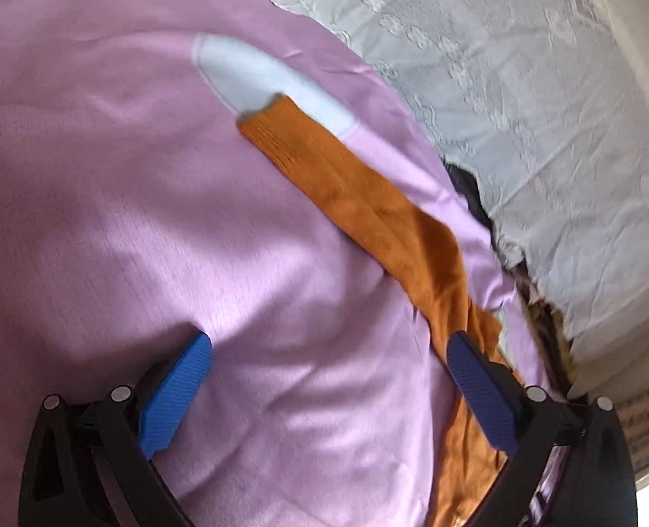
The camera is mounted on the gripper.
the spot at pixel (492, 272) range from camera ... 17.3 inches
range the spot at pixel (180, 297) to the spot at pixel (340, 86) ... 13.2 inches
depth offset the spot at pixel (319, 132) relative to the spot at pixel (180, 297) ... 4.6 inches
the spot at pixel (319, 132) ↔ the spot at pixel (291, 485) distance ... 8.7 inches
